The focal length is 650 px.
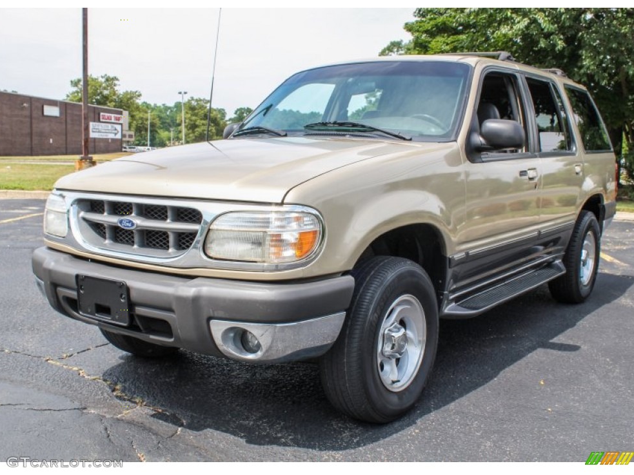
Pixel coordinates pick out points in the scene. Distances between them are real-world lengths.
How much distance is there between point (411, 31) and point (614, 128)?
15.7 metres

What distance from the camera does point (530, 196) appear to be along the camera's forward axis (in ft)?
14.9

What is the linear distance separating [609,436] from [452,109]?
6.64 ft

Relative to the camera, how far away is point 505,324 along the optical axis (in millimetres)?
5168

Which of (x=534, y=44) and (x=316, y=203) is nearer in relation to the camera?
(x=316, y=203)

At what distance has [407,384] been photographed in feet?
11.1

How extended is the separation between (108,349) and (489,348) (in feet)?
8.62

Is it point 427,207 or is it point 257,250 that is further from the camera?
point 427,207

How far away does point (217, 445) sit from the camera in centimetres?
304

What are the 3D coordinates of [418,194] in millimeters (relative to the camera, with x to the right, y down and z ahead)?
(533, -223, 3376)

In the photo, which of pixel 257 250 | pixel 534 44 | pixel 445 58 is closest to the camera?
pixel 257 250

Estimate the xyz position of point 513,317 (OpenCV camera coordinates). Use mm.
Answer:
(1643, 668, 5389)

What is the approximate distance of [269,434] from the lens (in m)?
3.17

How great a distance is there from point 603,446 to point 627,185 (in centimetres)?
1779

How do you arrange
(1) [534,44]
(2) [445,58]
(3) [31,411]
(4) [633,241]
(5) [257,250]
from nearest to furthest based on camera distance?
(5) [257,250], (3) [31,411], (2) [445,58], (4) [633,241], (1) [534,44]

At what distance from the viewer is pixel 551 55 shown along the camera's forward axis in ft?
51.0

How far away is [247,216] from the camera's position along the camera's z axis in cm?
277

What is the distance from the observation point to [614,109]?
16.2 m

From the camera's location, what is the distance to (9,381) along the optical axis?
3783 mm

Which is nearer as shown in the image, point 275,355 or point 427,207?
point 275,355

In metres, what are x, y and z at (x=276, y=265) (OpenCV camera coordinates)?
(-0.17, 0.12, 2.73)

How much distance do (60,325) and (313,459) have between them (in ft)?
9.23

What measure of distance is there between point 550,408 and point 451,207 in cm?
122
